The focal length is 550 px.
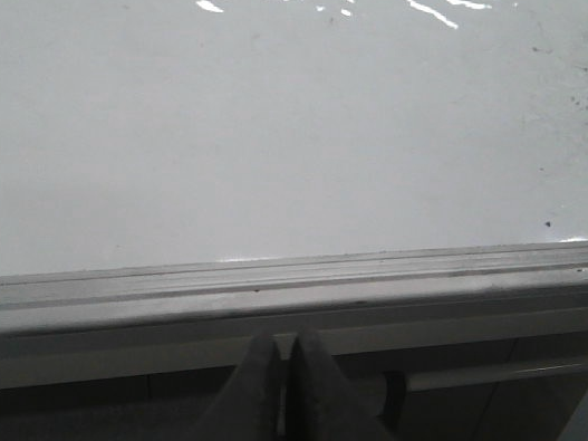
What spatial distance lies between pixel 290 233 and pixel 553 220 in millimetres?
113

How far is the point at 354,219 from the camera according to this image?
0.21 meters

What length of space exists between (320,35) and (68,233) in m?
0.12

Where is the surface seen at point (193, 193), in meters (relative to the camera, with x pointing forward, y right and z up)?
(0.202, -0.037, 0.010)

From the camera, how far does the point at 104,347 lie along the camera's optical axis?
19.6cm

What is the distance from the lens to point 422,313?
8.71 inches

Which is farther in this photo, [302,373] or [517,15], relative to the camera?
[517,15]

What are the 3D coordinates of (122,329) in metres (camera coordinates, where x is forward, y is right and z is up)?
(0.191, -0.059, -0.038)

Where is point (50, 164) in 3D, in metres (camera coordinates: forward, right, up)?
(0.193, -0.085, 0.020)

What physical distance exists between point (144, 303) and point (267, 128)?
0.08 meters

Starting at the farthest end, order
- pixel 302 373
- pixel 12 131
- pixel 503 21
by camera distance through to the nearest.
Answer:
pixel 503 21, pixel 12 131, pixel 302 373

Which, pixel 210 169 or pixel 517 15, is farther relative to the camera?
pixel 517 15

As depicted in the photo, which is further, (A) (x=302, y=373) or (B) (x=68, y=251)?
(B) (x=68, y=251)

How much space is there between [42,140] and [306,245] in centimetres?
10.1

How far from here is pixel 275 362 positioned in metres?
0.10

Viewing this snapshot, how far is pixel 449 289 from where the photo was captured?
21.7 cm

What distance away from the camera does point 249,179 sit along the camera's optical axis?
207 mm

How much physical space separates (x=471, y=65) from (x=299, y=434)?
0.19m

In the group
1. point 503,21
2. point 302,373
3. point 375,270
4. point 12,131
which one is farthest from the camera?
point 503,21

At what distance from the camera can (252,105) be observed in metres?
0.21

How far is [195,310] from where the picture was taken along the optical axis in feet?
0.64

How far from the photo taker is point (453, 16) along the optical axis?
229 millimetres

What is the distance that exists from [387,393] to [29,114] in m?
0.24
